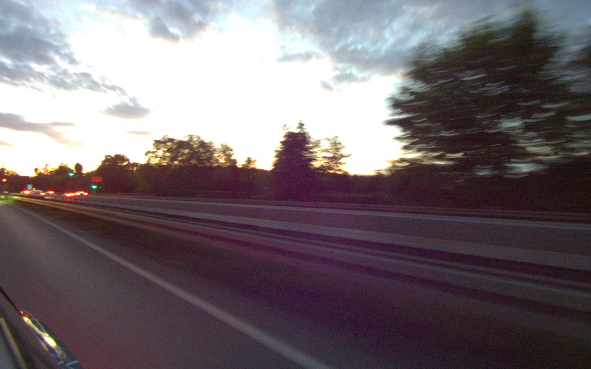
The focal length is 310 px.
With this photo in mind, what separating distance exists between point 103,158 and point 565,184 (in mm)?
89285

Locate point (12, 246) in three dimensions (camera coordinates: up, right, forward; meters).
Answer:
(-1.58, -7.24, 7.97)

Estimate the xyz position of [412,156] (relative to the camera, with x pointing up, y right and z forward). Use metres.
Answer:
(1.96, 8.93, 22.48)

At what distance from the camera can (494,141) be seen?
57.4 feet

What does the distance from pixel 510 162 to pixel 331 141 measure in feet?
107

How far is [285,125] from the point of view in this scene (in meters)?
40.8

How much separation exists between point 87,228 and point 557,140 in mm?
22261

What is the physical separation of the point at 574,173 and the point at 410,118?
9.00m

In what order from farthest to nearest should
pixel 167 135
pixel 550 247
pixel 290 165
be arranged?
pixel 167 135, pixel 290 165, pixel 550 247

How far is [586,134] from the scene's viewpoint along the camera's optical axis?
13.8 metres

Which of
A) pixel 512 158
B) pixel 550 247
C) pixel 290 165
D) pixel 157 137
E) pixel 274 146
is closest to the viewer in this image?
pixel 550 247

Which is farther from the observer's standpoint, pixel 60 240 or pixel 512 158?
pixel 512 158

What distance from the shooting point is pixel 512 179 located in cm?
1804

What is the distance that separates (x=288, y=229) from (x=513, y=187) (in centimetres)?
1412

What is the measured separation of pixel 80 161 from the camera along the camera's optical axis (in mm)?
15736

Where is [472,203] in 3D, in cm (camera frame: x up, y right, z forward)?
(-115, 1096, 1855)

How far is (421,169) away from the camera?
68.3 feet

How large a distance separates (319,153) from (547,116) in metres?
32.2

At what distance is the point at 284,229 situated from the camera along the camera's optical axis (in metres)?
12.0

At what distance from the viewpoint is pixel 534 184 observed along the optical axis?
16.7 m

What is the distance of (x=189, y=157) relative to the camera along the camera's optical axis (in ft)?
178

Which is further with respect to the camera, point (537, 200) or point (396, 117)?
point (396, 117)

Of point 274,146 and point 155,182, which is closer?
point 274,146
